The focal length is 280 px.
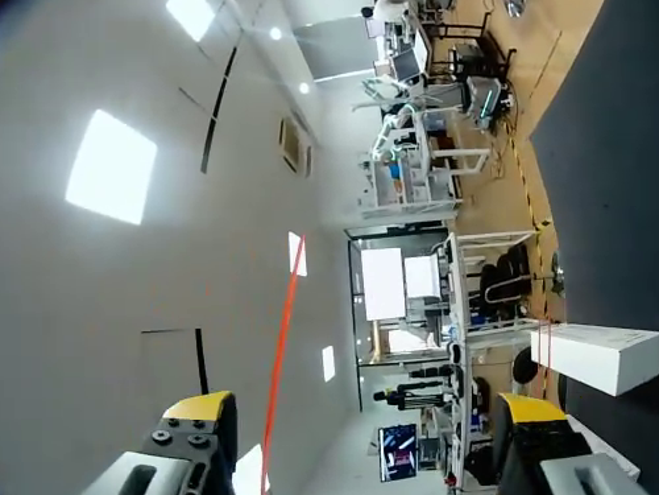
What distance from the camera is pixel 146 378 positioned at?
1305 millimetres

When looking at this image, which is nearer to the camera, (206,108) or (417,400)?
(206,108)

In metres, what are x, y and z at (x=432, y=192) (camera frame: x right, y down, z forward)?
(1.767, -0.997, 4.541)

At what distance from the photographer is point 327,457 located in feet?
11.866

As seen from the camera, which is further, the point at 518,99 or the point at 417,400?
the point at 417,400

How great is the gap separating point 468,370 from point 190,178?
2561 mm

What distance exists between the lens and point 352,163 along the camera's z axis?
5.203 metres

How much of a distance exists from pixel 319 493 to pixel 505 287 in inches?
135.82

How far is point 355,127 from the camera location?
17.592ft

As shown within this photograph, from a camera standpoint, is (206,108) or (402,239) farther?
(402,239)

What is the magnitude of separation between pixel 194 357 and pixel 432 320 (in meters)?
2.804

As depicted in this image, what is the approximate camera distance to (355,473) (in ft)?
9.995

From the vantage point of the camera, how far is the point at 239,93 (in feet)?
8.782

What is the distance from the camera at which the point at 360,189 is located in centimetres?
507.6

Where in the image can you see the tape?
(277, 364)

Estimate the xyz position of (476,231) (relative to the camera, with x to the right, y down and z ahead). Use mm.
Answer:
(2083, -268, 3583)

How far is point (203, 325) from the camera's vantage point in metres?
1.964

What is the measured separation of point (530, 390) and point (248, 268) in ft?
9.814
